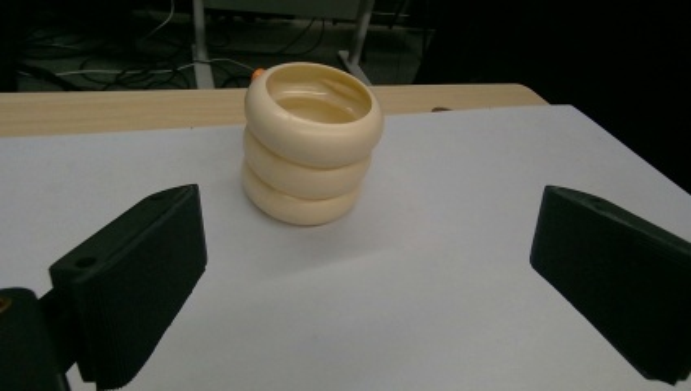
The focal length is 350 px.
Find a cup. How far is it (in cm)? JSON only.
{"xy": [312, 142], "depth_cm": 23.0}
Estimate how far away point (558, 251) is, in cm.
8.9
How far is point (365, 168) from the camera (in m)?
0.28
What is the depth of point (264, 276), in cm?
25.6
